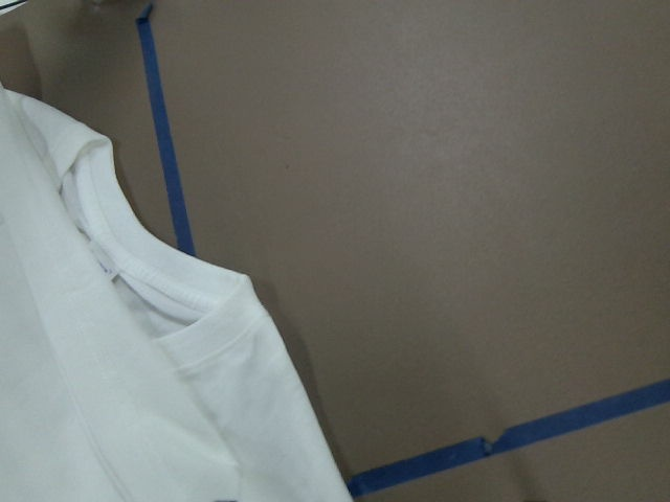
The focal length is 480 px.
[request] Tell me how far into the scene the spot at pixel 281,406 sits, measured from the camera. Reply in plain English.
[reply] Somewhere near 25.3cm.
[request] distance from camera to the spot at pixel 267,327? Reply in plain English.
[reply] 26.7cm from the camera.
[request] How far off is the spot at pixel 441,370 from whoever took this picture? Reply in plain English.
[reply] Estimated at 24.8cm.
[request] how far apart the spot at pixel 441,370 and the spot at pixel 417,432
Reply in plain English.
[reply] About 3.3cm.
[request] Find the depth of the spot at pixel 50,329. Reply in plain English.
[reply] About 28.0cm from the camera.
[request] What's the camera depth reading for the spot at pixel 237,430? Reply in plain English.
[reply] 25.3cm from the camera.
